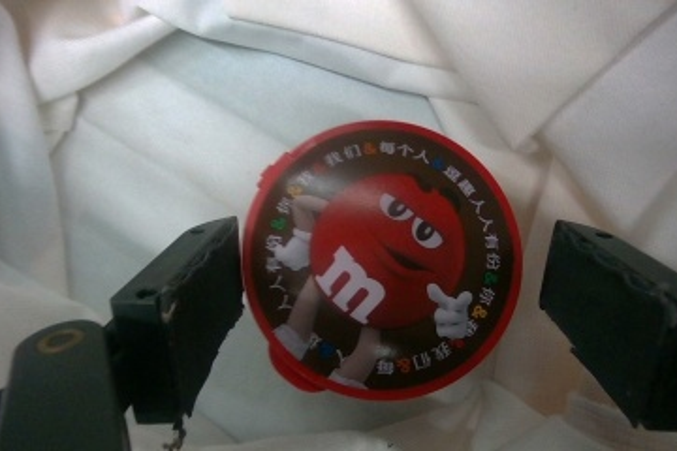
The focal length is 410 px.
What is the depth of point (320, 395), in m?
0.152
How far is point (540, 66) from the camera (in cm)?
11.8
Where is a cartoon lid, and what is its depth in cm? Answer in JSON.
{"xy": [380, 258], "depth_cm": 8.6}
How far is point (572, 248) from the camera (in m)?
0.085
